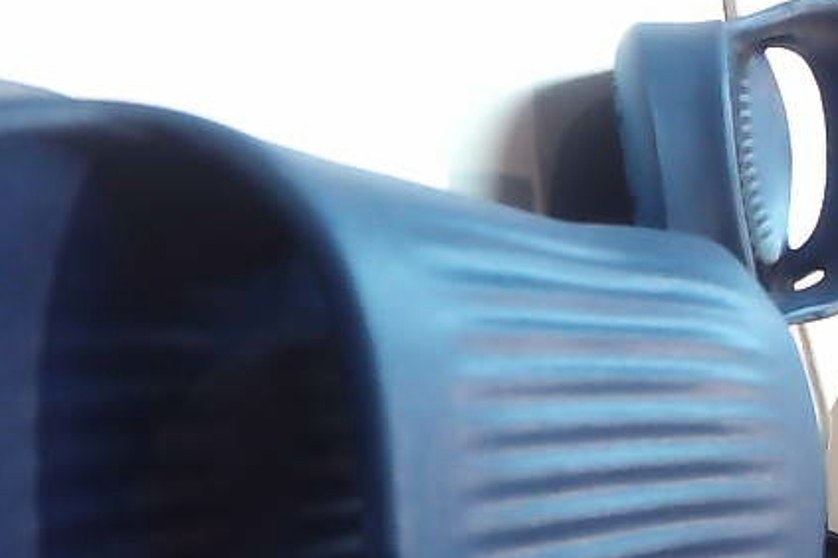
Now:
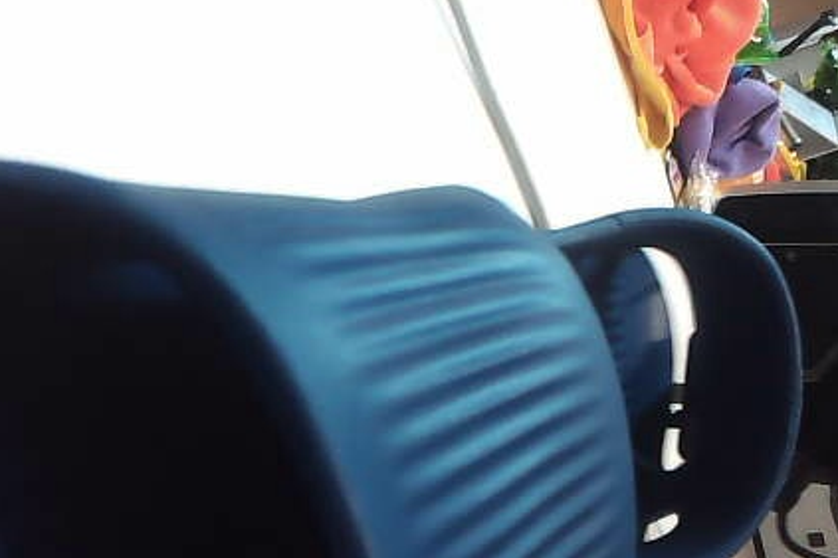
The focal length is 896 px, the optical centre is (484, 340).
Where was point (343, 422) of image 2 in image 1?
moved
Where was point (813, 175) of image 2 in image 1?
out of view
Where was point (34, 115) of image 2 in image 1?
out of view
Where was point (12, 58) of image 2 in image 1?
out of view
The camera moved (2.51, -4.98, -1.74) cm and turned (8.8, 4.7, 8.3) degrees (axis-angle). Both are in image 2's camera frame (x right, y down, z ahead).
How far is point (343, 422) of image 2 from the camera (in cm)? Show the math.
Match in image 1: it moved, so can't triangulate
Depth ≈ 8.4 cm
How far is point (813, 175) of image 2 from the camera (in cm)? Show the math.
Match in image 1: out of view, so can't triangulate
Depth ≈ 140.0 cm
